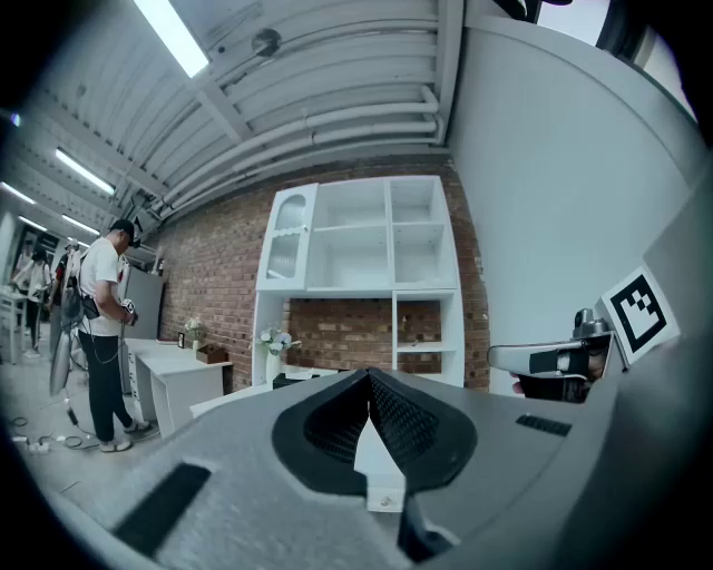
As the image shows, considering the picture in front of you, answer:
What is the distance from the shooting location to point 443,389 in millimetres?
75

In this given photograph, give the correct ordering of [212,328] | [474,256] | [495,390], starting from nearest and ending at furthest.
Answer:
1. [495,390]
2. [474,256]
3. [212,328]

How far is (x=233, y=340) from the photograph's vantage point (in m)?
1.113

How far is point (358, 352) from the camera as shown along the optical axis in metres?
0.948

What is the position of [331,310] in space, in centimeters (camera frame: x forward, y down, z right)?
(103.0, 15.2, -17.9)

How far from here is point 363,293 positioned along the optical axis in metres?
0.784

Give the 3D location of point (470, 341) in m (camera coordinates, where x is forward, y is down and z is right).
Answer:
(0.868, 0.330, 0.654)

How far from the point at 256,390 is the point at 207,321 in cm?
103.3

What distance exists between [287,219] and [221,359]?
115.9cm

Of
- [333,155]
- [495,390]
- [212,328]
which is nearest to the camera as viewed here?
[495,390]

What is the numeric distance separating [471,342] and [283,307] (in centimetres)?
117.2

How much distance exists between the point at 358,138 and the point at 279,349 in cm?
163.7

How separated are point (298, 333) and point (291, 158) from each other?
1.496 metres

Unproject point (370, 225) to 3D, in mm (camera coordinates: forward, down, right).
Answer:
(780, -290, 49)

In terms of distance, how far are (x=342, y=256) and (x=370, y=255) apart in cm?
17.2

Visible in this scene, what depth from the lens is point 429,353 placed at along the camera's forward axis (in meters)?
0.871

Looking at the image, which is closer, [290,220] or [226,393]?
[290,220]

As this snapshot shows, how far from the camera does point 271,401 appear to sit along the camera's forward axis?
2.59 inches

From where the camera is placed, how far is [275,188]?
1.388 meters

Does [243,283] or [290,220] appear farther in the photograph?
[243,283]

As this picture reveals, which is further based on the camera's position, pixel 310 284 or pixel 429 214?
pixel 429 214

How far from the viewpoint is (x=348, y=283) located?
0.981m

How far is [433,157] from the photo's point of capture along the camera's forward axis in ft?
3.922
